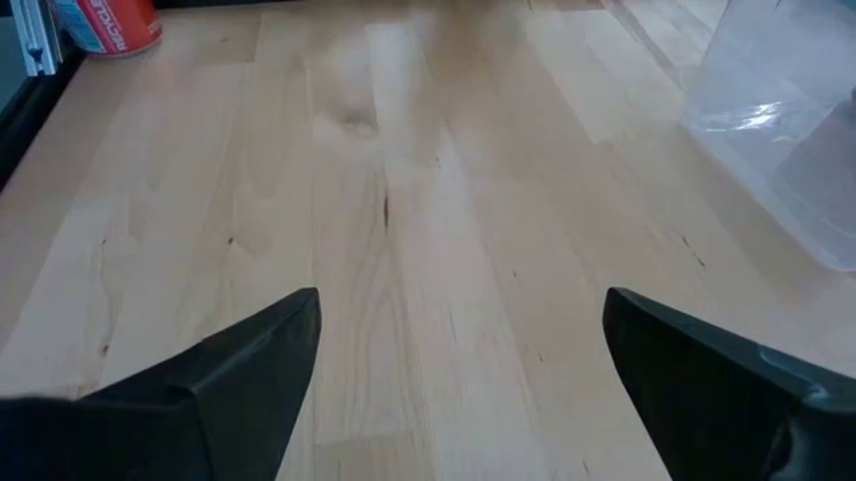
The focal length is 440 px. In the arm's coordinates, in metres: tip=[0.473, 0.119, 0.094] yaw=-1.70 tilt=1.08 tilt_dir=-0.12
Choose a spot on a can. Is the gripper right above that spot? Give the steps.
Can: pixel (114, 28)
Spot straight below the gripper: (458, 434)
Gap right in the picture ≈ -0.253 m
Gap up in the picture ≈ 0.286 m
Picture right, in the arm's axes = (cos(yaw), sin(yaw)) = (cos(-1.70), sin(-1.70)) = (-0.129, -0.992)
Picture up, in the arm's axes = (-sin(yaw), cos(yaw)) = (0.992, -0.129)
Move = gap right × picture right + gap up × picture up = -0.253 × (-0.129, -0.992) + 0.286 × (0.992, -0.129) = (0.316, 0.214) m
New position = tip + move = (0.473, 0.119) + (0.316, 0.214) = (0.789, 0.333) m
Distance to move = √(0.316² + 0.214²) = 0.382 m
Lined up (within 0.02 m)? 0.382 ≥ 0.02, so no
